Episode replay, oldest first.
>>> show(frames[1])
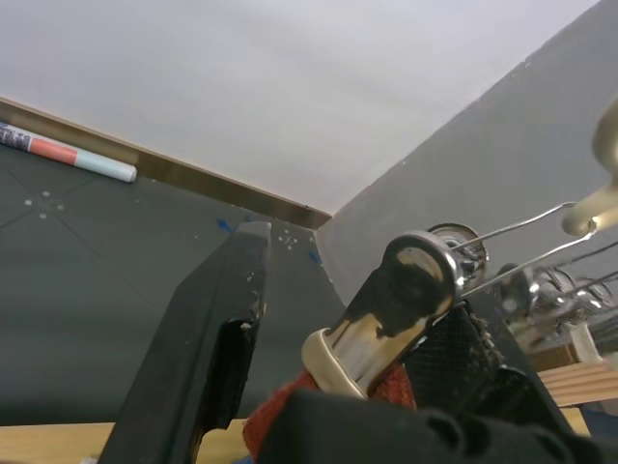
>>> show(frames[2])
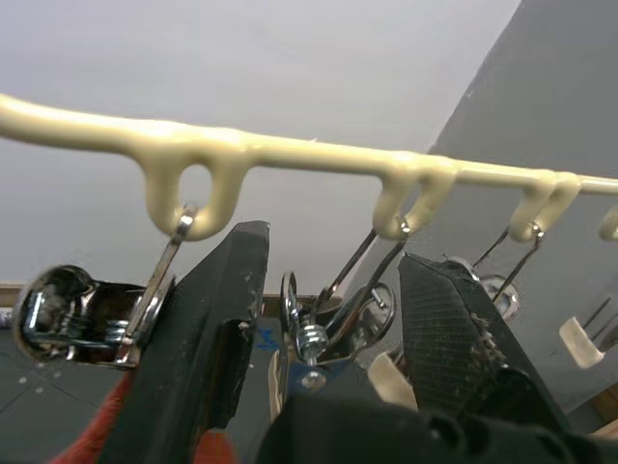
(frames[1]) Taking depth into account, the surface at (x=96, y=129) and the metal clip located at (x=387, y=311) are 73.6 cm apart.
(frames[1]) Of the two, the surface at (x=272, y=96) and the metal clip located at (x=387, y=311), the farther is the surface at (x=272, y=96).
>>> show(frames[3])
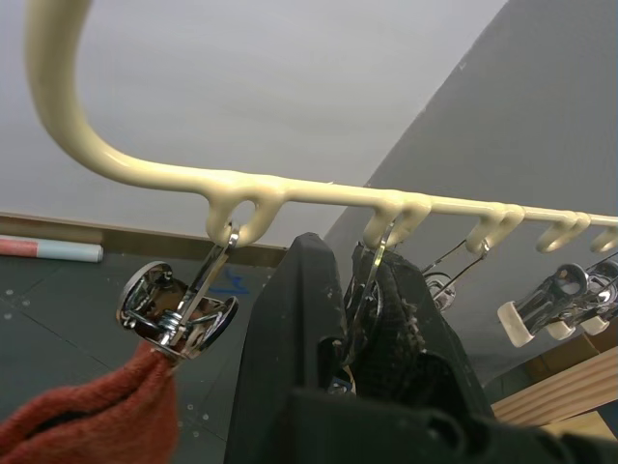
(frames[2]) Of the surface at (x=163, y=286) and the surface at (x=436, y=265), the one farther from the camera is the surface at (x=436, y=265).
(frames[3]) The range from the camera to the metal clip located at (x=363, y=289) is 8.3 cm.
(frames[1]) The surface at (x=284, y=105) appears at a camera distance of 68.1 cm.
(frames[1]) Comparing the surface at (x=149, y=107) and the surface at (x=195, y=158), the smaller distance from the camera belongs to the surface at (x=149, y=107).
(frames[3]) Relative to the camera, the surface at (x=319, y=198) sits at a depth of 8.4 cm.
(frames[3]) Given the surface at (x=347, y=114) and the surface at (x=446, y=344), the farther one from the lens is the surface at (x=347, y=114).
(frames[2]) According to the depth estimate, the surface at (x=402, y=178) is 9.2 cm from the camera.
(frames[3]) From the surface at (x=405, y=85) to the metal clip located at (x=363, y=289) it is 67.0 cm.
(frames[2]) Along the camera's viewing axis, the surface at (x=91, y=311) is 6.8 cm out.
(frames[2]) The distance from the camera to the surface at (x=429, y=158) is 9.6 cm.
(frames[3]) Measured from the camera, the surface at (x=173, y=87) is 58.2 cm away.
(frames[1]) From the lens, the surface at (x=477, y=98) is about 73.7 cm away.
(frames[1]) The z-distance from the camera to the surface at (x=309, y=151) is 79.4 cm.
